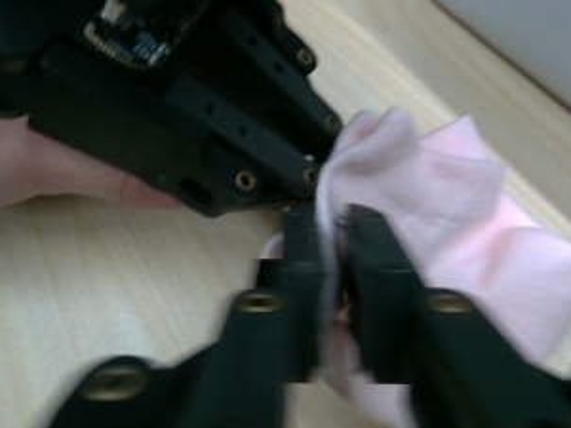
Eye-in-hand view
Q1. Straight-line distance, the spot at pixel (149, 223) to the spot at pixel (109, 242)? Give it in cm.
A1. 1.7 cm

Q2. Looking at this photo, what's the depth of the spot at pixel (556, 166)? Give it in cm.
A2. 17.1 cm

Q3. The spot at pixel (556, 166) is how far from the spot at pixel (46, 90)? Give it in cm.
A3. 18.5 cm

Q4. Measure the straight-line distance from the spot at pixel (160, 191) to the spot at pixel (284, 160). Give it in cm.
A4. 3.5 cm

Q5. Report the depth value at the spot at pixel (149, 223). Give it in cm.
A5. 16.8 cm

